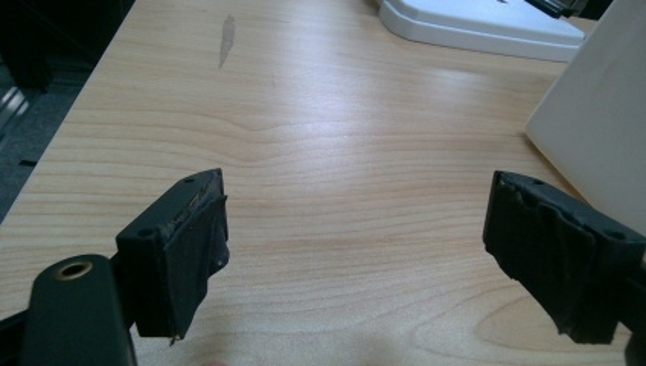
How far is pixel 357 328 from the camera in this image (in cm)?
11.6

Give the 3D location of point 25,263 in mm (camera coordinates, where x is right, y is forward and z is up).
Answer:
(-99, 108, -26)

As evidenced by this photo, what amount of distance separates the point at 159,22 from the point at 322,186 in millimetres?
194

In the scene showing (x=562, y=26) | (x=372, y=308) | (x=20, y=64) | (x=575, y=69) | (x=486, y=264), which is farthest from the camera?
(x=20, y=64)

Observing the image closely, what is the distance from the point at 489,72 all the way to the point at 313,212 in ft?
0.850

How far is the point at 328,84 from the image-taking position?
0.232 m

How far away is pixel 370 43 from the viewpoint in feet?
0.984

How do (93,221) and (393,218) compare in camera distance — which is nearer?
(93,221)

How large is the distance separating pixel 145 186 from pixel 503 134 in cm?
22.6

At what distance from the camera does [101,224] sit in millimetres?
124

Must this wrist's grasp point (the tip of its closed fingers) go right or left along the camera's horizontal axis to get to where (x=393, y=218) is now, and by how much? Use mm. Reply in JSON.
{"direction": "right", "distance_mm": 23}

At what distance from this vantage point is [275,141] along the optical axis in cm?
17.8

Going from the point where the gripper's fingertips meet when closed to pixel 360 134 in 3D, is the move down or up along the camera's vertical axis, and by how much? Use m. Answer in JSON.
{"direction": "up", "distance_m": 0.031}

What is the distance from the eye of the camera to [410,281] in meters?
0.134

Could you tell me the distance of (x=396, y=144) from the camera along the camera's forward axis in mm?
198

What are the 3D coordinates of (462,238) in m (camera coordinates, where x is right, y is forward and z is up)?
(0.066, 0.156, -0.026)

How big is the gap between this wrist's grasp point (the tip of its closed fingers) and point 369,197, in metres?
0.053

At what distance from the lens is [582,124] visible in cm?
18.9

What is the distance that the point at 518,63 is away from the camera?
34.7 cm

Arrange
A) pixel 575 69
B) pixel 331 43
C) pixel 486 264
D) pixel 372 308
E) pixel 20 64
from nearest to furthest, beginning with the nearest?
pixel 372 308, pixel 486 264, pixel 575 69, pixel 331 43, pixel 20 64

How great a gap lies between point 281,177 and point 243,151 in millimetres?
25

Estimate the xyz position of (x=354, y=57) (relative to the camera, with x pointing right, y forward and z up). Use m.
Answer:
(0.025, 0.272, 0.104)

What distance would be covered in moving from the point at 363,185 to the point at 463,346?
8.2 cm

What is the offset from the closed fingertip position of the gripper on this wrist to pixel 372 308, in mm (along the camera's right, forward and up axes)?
(8, 11, -45)

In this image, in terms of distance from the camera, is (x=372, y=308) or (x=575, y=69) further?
(x=575, y=69)

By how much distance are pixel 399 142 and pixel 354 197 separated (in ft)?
0.198
